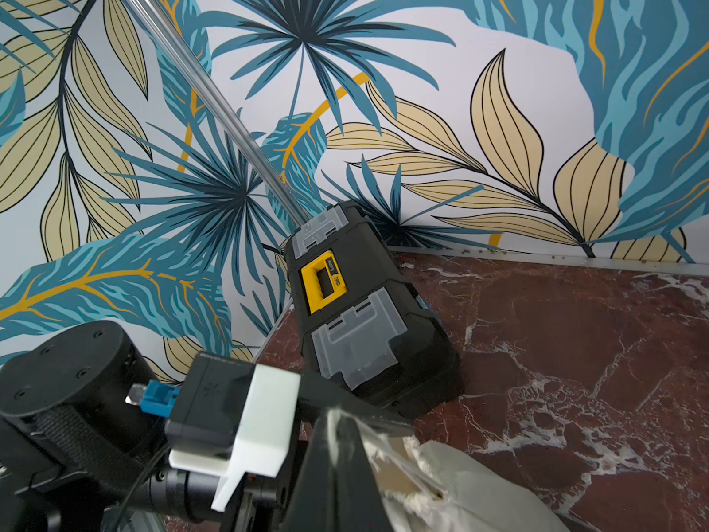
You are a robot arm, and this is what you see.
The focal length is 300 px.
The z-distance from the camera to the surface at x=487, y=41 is 38.6 centimetres.
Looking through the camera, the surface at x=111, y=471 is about 15.9 centimetres away.
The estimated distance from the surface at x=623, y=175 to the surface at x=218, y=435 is 55.7 centimetres.
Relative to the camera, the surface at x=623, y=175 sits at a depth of 43.3 centimetres.
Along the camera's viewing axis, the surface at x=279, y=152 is 72.9 centimetres out.
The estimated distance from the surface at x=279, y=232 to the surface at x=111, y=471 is 73.6 centimetres.
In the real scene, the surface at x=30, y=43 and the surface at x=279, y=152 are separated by 44.8 centimetres, point to point.
